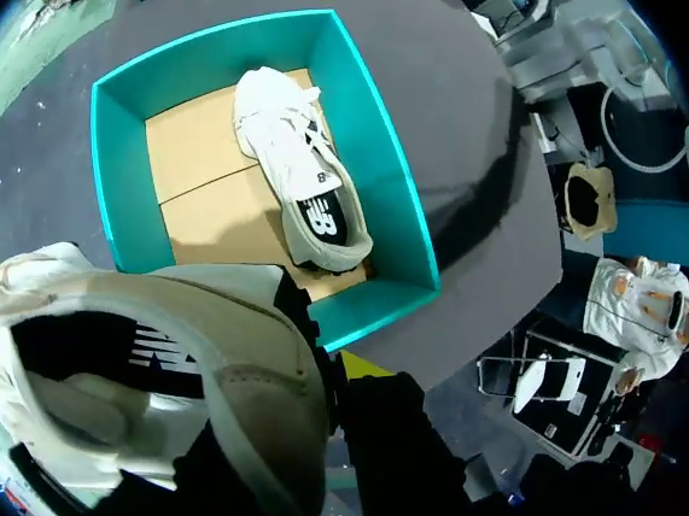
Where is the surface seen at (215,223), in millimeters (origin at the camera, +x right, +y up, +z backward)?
(-172, 47, -310)

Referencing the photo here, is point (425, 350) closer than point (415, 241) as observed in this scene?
No

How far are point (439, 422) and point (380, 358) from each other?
1.662m

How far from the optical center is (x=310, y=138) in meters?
0.258

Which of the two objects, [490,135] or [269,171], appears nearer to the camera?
[269,171]

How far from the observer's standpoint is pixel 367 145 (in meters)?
0.278

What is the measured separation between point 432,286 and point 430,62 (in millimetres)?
472

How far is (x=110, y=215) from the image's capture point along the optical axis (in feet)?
0.528

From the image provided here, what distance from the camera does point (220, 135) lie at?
0.976ft

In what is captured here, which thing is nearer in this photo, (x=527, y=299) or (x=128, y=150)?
(x=128, y=150)

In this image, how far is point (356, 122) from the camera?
0.275 metres

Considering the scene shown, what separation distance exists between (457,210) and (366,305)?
0.275 meters

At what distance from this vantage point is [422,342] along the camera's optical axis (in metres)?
0.440

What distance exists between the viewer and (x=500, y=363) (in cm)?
167.6

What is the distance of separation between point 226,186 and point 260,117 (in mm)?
112

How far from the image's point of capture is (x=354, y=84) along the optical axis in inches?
9.65

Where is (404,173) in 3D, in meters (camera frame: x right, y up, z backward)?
(0.061, 0.084, -0.240)

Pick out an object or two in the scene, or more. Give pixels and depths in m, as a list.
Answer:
- teal shoebox (404, 201): 0.258 m
